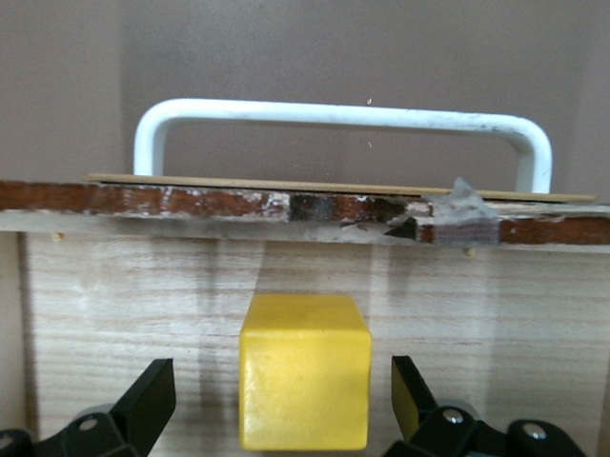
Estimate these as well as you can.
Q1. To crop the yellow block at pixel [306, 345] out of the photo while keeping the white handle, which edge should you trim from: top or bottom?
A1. bottom

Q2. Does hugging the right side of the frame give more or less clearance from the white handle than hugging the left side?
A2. less

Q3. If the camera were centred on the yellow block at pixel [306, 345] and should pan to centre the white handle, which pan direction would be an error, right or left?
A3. left

